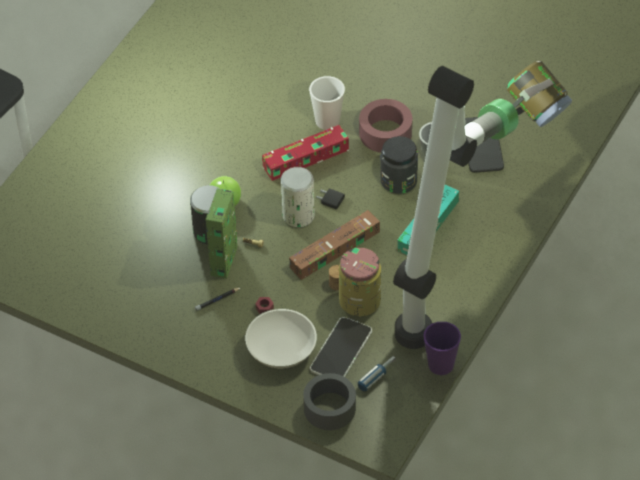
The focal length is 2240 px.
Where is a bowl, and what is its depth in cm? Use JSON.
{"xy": [281, 338], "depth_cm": 446.4}
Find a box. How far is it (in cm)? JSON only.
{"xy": [334, 244], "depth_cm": 457.3}
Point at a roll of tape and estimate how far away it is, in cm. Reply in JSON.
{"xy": [324, 387], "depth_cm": 436.7}
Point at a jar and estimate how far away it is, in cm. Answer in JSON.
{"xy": [359, 282], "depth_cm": 441.4}
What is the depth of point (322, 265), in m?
4.576
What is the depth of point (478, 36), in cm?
498.9
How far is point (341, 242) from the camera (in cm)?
457.6
